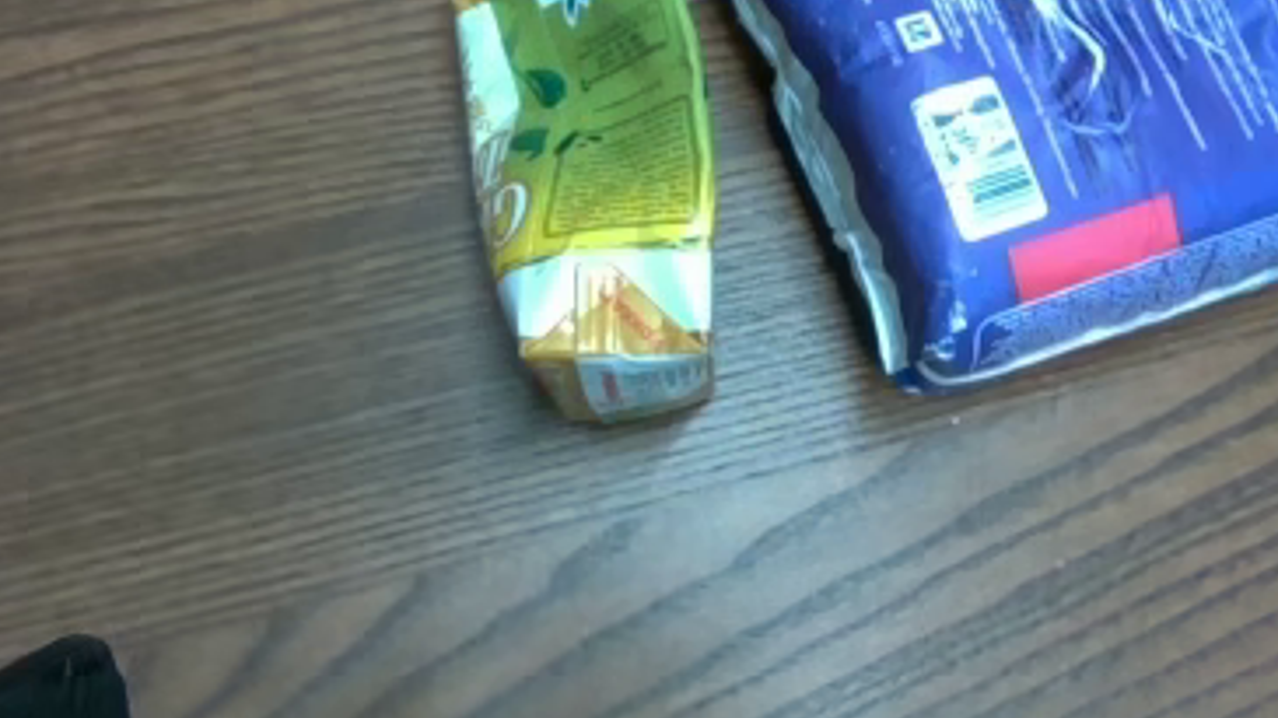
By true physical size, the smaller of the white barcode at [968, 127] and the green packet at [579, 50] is the white barcode.
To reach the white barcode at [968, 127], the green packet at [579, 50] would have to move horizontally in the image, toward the right.
